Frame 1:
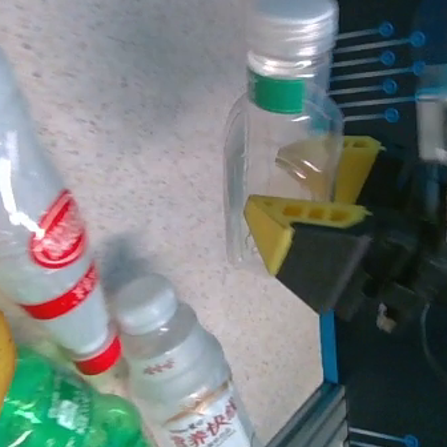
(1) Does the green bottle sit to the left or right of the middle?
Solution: left
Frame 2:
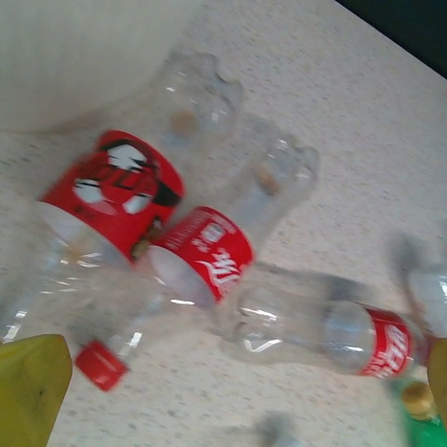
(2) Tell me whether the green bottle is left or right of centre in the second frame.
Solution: right
